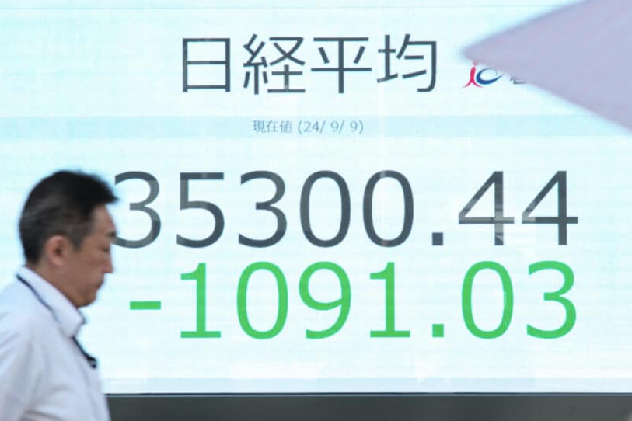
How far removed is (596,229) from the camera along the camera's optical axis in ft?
28.8

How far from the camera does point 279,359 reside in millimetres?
8755

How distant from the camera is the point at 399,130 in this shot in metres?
8.78

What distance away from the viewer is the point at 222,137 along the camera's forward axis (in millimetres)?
8791

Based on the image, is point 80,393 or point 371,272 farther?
point 371,272

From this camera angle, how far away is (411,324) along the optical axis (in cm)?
876

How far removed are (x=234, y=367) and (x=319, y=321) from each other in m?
0.35

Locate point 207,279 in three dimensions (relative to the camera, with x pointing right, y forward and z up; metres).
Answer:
(-0.39, 8.81, -0.25)

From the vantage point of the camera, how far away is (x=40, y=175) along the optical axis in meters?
8.79

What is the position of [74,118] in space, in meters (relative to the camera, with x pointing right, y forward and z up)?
(-0.87, 8.80, 0.33)

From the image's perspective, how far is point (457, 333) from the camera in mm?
8732

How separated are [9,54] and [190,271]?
1.02 meters

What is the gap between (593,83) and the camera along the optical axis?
3546mm

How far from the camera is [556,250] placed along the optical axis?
875 cm

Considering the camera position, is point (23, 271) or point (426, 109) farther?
point (426, 109)

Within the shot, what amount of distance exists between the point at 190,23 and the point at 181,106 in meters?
0.30

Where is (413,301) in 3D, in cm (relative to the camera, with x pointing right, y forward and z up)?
(35, 876, -33)

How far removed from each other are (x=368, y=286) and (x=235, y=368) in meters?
0.56

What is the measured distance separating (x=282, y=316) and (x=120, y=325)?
58 centimetres

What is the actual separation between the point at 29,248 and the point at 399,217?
279 centimetres
